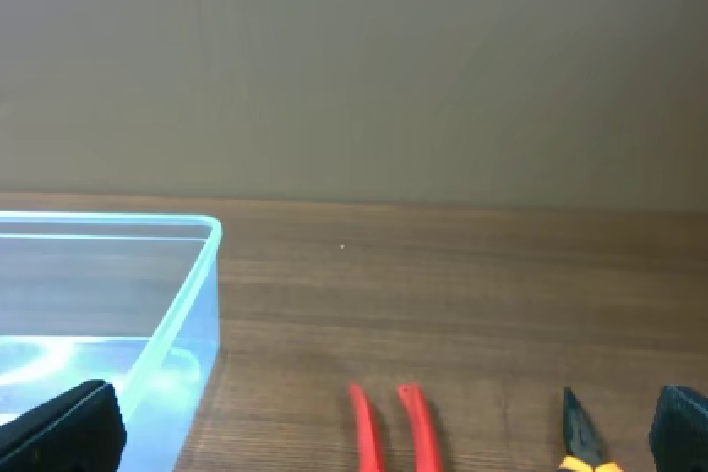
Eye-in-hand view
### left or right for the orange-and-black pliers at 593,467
right

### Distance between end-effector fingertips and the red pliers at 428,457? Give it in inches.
9.0

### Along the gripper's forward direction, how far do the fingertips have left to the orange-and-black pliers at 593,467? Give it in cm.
13.7

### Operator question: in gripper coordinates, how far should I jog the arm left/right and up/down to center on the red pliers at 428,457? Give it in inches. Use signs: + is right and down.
0.8, 6.9

